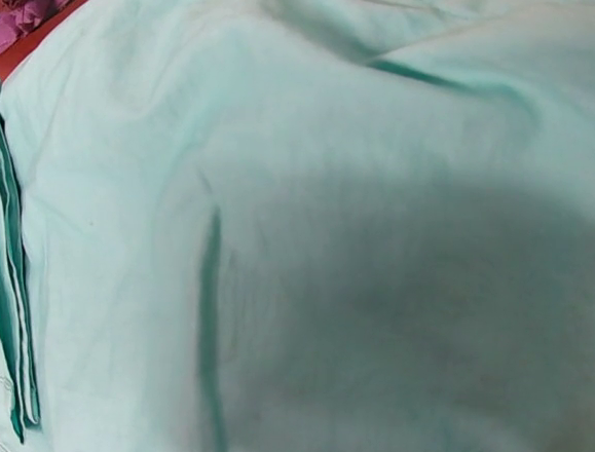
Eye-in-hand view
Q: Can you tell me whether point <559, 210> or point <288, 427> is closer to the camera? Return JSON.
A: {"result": "point <559, 210>"}
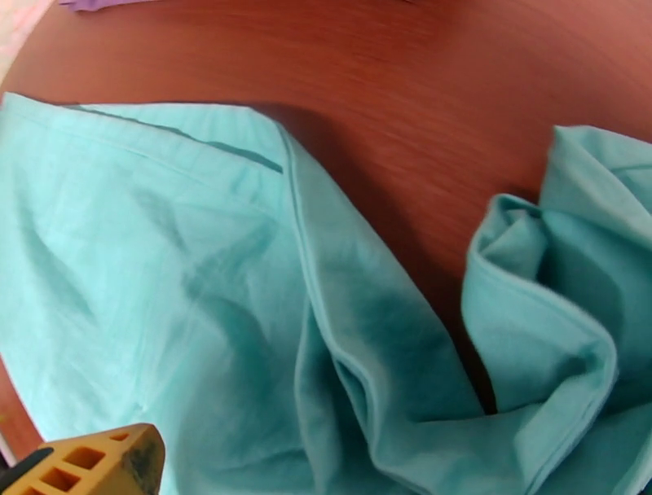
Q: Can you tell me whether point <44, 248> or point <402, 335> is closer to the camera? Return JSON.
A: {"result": "point <402, 335>"}
